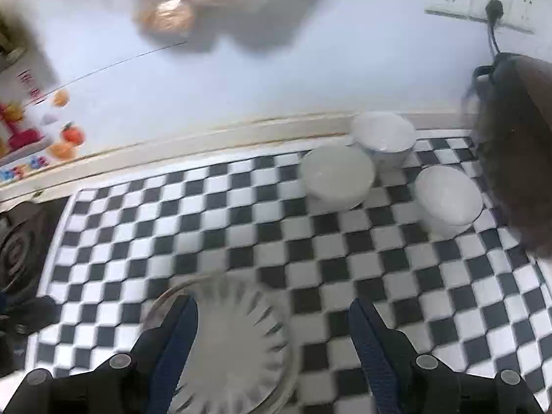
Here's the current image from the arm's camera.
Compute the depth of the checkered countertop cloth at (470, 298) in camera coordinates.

34.7 centimetres

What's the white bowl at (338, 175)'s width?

10.2 centimetres

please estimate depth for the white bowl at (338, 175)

42.4 centimetres

